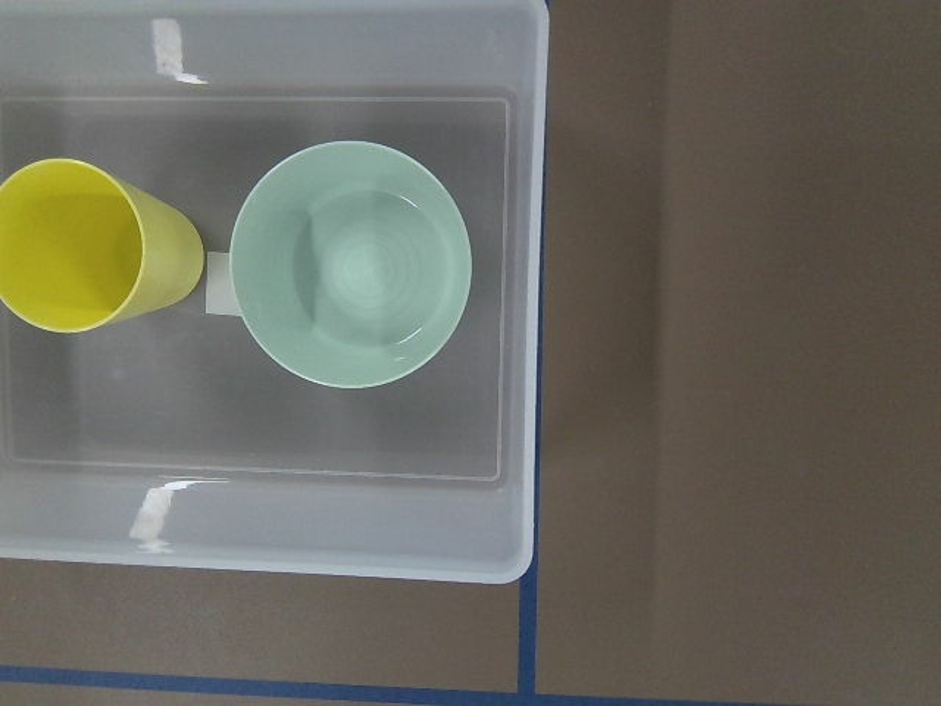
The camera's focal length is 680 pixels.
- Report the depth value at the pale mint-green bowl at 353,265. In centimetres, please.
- Approx. 38.2 centimetres
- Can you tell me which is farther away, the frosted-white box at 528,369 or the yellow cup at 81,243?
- The yellow cup
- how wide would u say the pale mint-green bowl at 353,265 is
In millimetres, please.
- Approx. 122 millimetres
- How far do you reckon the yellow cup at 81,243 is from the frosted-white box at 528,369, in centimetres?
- Approx. 25.0 centimetres
